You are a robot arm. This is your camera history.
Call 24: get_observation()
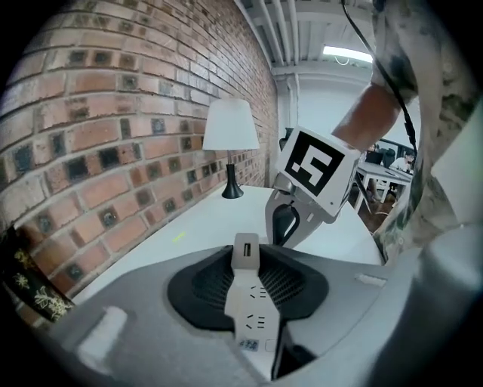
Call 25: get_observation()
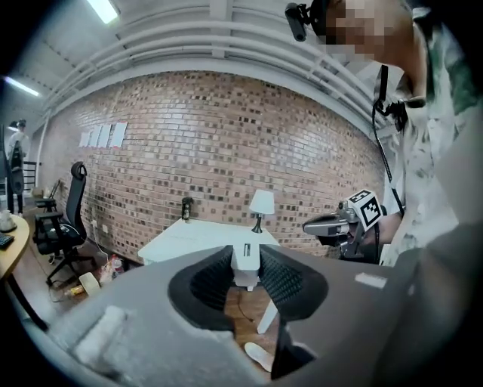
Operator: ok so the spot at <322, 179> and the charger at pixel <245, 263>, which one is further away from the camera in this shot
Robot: The spot at <322, 179>.
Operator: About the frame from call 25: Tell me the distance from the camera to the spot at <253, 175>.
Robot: 1021 millimeters.
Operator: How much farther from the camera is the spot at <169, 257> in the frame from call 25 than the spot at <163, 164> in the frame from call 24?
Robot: 126 millimeters.
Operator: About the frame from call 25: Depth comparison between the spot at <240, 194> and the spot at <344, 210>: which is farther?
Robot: The spot at <240, 194>.
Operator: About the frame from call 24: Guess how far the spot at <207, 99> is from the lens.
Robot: 392 millimeters.
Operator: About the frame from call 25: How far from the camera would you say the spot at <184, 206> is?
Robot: 878 millimeters.
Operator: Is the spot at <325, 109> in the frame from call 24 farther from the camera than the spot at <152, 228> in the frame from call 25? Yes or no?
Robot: Yes.
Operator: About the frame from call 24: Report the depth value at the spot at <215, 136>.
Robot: 326 millimeters.
